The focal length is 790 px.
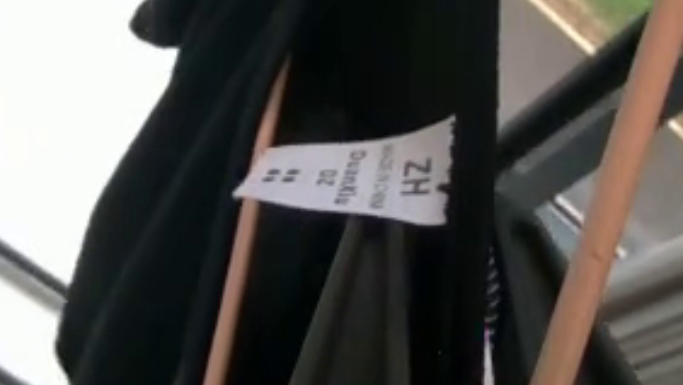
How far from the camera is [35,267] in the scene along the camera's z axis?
3.678 feet

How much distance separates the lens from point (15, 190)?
1.158 m

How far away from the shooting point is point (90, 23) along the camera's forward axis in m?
1.346

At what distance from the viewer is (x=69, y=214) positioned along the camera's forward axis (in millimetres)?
1179

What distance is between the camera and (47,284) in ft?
3.672
